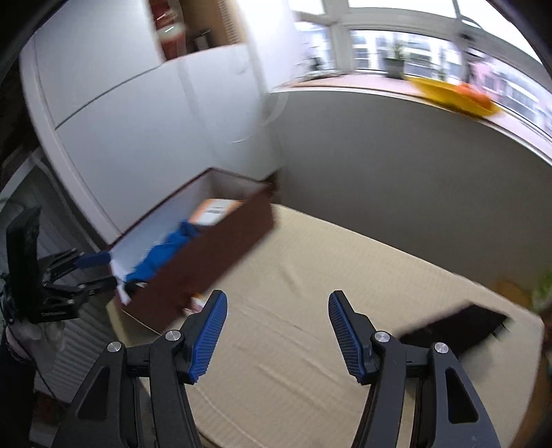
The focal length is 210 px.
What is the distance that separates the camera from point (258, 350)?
0.266 m

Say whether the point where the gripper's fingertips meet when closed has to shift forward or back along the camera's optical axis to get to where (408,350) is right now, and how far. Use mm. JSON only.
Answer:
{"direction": "back", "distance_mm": 64}

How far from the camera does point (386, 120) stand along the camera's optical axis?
42.8 centimetres

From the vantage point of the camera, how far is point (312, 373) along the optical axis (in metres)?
0.229

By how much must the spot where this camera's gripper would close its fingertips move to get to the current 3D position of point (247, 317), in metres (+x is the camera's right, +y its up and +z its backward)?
(-0.044, -0.082, -0.175)

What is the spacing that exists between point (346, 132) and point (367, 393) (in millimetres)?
609

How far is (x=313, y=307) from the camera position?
294mm

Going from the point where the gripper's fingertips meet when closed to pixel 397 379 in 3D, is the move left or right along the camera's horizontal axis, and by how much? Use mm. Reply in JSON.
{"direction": "right", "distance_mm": 38}

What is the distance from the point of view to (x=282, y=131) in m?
0.686

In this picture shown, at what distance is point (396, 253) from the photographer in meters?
0.319

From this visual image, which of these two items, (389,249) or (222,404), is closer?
(222,404)

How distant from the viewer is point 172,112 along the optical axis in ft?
1.428

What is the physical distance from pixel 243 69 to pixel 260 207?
0.515 meters

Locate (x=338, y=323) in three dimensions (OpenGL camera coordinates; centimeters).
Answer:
(2.9, -3.9, -9.1)

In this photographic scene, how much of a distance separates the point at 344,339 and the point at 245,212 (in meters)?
0.295

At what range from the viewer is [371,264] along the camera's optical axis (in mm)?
319

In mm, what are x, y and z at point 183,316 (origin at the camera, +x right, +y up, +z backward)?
(-161, -134, -325)

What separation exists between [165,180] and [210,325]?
1.776 ft

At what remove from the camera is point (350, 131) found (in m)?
0.524

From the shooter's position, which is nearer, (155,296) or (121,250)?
(155,296)

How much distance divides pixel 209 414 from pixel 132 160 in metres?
0.551

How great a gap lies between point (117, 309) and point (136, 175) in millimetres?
328

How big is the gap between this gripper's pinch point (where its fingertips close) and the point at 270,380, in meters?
0.181

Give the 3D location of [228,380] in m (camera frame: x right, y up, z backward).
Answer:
(-0.066, -0.194, -0.240)

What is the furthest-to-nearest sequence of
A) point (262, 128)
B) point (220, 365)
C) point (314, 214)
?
point (314, 214) > point (262, 128) > point (220, 365)

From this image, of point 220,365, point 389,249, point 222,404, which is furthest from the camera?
point 389,249
